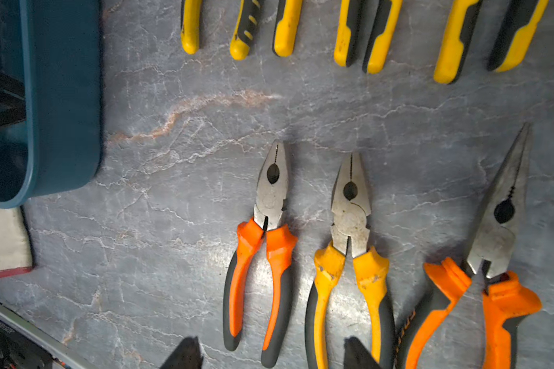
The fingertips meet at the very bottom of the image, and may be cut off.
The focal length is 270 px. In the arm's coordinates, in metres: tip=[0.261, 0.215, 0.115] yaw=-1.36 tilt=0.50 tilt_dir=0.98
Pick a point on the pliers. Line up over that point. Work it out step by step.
Pliers: at (509, 301)
Going straight down, the gripper lands at: (315, 271)
Error right in the picture ≈ 0.101 m
Error up in the picture ≈ -0.001 m
Picture right, in the arm's axes = (cos(yaw), sin(yaw)) = (cos(-1.36), sin(-1.36)) = (0.209, -0.978)
Picture up, in the arm's axes = (-sin(yaw), cos(yaw)) = (0.978, 0.209)
Move = error right × picture right + error up × picture up = 0.101 × (0.209, -0.978) + (-0.001) × (0.978, 0.209) = (0.020, -0.099) m
Target = tip + move = (0.261, 0.215) + (0.020, -0.099) = (0.281, 0.116) m
Distance to move = √(0.020² + (-0.099)²) = 0.101 m
Lined up before the move (within 0.02 m)? 0.101 ≥ 0.02, so no
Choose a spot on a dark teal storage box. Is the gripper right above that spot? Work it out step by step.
Dark teal storage box: at (23, 19)
Going straight down, the gripper lands at: (315, 271)
Error right in the picture ≈ -0.189 m
Error up in the picture ≈ 0.154 m
Picture right, in the arm's axes = (cos(yaw), sin(yaw)) = (cos(-1.36), sin(-1.36)) = (0.209, -0.978)
Picture up, in the arm's axes = (-sin(yaw), cos(yaw)) = (0.978, 0.209)
Move = error right × picture right + error up × picture up = -0.189 × (0.209, -0.978) + 0.154 × (0.978, 0.209) = (0.111, 0.217) m
Target = tip + move = (0.261, 0.215) + (0.111, 0.217) = (0.372, 0.432) m
Distance to move = √(0.111² + 0.217²) = 0.244 m
Lined up (within 0.02 m)? 0.244 ≥ 0.02, so no
